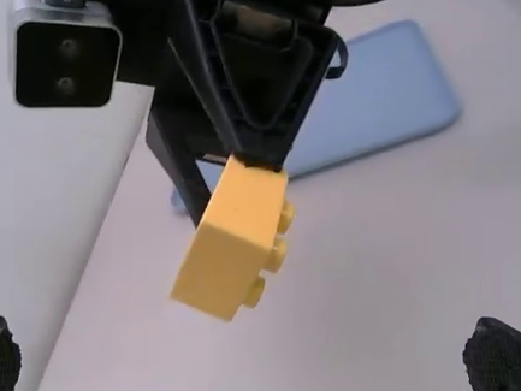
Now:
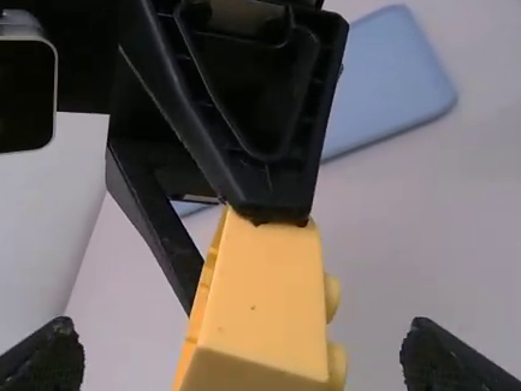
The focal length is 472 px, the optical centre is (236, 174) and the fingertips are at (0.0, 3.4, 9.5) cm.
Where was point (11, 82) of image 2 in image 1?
[86, 56]
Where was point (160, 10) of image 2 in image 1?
[201, 17]
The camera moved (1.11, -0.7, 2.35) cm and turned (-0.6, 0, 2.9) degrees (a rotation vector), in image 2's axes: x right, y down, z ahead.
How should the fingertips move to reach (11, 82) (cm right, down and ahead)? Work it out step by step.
Match in image 1: (86, 56)
Lens distortion: small
With the camera's turn undone = (86, 56) rotated by (0.6, 0, -2.9) degrees = (80, 59)
Shift in x = 80 − 11 = 69 px
Pixels from centre = 80 − 236 = -156 px
Depth = (focal length × move right − pixels from centre × move ahead) ÷ shift = (472 × 1.11 − (-156) × 2.35) ÷ 69 = (523.92 − (-366.6)) ÷ 69 = 890.52 ÷ 69 = 12.9 cm
Right of the camera = (x − centre x) × depth ÷ focal length = (11 − 236) × 12.9 ÷ 472 = -6.1 cm
Down from the camera = (y − centre y) × depth ÷ focal length = (82 − 174) × 12.9 ÷ 472 = -2.5 cm
From the fingertips = (right, down, depth) − fingertips = (-6.1, -2.5, 12.9) − (0.0, 3.4, 9.5) = (-6.1, -5.9, 3.4) cm
Between the fingers? no
